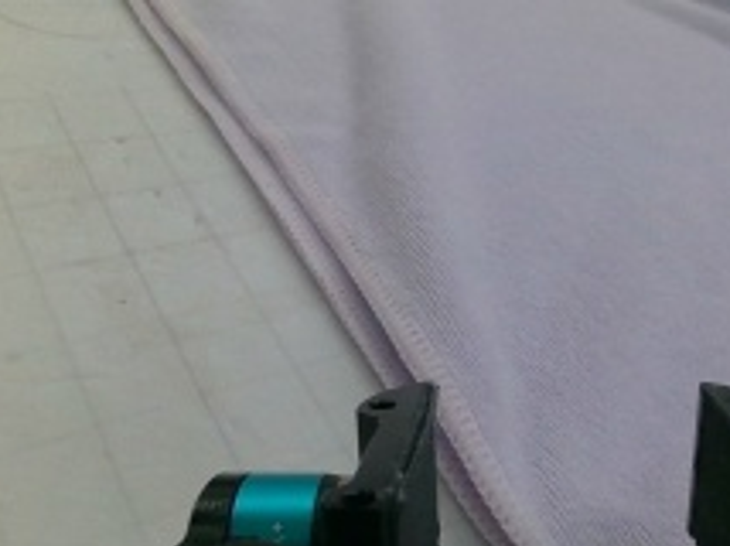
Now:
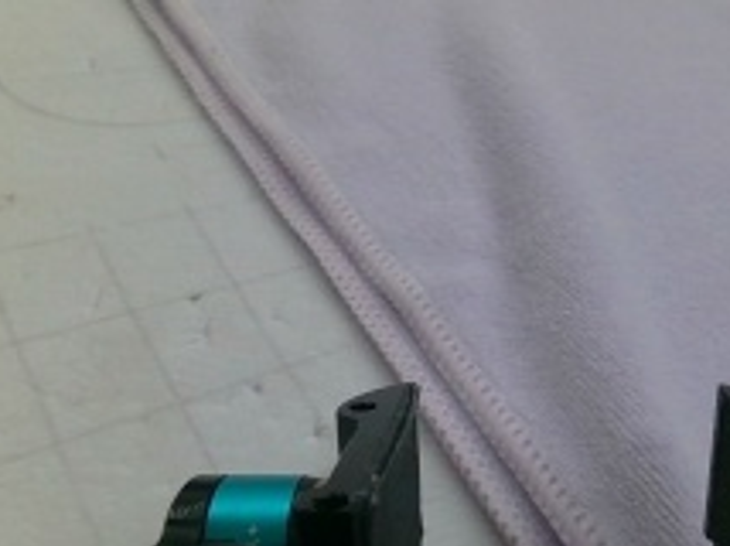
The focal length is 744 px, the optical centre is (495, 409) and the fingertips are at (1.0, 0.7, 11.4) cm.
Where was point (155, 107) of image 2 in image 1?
[108, 26]
